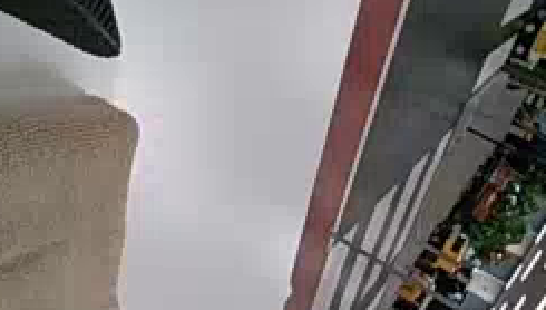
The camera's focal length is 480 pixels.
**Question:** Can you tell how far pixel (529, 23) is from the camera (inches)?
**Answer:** Maybe 302.5 in.

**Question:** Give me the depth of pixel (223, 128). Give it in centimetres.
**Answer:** Depth: 41.8 cm.

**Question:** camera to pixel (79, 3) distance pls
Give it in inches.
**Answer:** Pixel (79, 3) sits about 7.3 in away.

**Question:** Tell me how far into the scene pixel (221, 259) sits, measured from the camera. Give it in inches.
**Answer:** Estimated at 20.8 in.

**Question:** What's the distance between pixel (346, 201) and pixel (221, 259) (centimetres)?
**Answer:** Close to 347.7 cm.

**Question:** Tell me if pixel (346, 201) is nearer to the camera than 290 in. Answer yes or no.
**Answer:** Yes.

